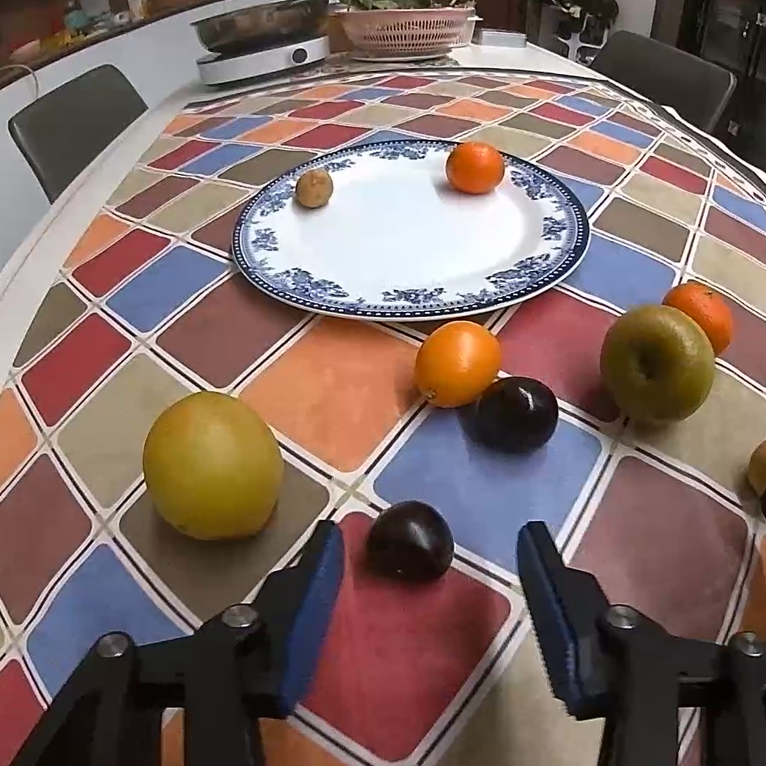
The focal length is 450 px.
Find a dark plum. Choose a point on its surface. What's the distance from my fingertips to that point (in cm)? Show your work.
Where the fingertips would meet: pixel (429, 535), depth ≈ 13.1 cm
Dark plum: pixel (409, 551), depth ≈ 13.1 cm
Ahead = object depth − fingertip depth = 13.1 − 13.1 = 0.0 cm
Right of the fingertips ≈ -0.6 cm
Down from the fingertips ≈ 0.5 cm
Straight-line distance = √(ahead² + right² + down²) = √(0.0² + (-0.6)² + 0.5²) = 0.8 cm
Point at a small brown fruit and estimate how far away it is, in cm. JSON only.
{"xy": [314, 188], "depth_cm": 26.1}
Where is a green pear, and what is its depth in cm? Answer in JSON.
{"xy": [656, 364], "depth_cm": 15.3}
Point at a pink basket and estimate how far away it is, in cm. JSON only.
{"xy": [408, 31], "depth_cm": 53.3}
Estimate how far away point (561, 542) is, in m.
0.15
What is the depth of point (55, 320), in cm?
22.6
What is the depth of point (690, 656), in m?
0.07
